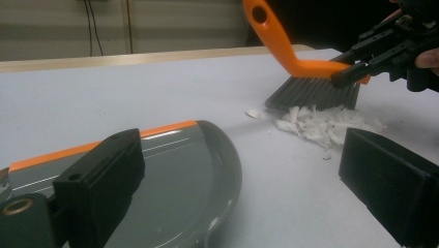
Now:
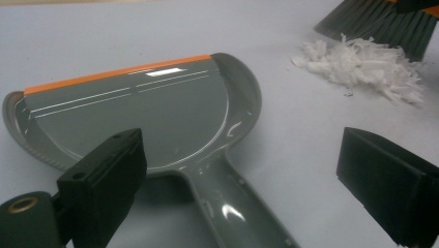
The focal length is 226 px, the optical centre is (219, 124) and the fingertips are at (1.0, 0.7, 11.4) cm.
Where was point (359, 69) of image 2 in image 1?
[332, 130]
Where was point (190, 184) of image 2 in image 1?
out of view
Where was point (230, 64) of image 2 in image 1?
[214, 132]
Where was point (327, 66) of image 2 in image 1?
[305, 127]
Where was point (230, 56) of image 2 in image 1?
[211, 123]
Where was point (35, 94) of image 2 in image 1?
[22, 170]
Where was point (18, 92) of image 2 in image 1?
[5, 169]
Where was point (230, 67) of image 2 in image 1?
[214, 135]
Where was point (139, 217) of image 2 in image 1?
out of view
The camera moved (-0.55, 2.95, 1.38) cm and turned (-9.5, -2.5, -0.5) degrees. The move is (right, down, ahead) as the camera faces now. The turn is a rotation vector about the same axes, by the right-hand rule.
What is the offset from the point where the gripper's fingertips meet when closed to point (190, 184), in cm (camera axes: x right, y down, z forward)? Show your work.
Match in image 1: out of view, so can't triangulate
Estimated depth ≈ 14.1 cm
Right of the camera = (x − centre x) × depth ÷ focal length = (190 − 219) × 14.1 ÷ 226 = -1.8 cm
Down from the camera = (y − centre y) × depth ÷ focal length = (184 − 124) × 14.1 ÷ 226 = 3.7 cm
Offset = (right, down, depth) − fingertips = (-1.8, 3.7, 14.1) − (1.0, 0.7, 11.4) = (-2.8, 3.0, 2.7) cm
Would closing now pinch that exact spot? no
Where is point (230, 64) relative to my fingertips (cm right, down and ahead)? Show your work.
Match in image 1: (214, 132)
Lens distortion: small
Without the rotation = (214, 132) rotated by (9.5, 2.5, 0.5) degrees = (224, 94)
Parallax in y = 94 − 64 = 30 px
Pixels from centre = 94 − 124 = -30 px
Depth = (focal length × move down − pixels from centre × move ahead) ÷ parallax = (226 × 2.95 − (-30) × 1.38) ÷ 30 = (666.7 − (-41.4)) ÷ 30 = 708.1 ÷ 30 = 23.6 cm
Right of the camera = (x − centre x) × depth ÷ focal length = (230 − 219) × 23.6 ÷ 226 = 1.1 cm
Down from the camera = (y − centre y) × depth ÷ focal length = (64 − 124) × 23.6 ÷ 226 = -6.3 cm
Offset = (right, down, depth) − fingertips = (1.1, -6.3, 23.6) − (1.0, 0.7, 11.4) = (0.1, -7.0, 12.2) cm
Would closing now pinch that exact spot? no
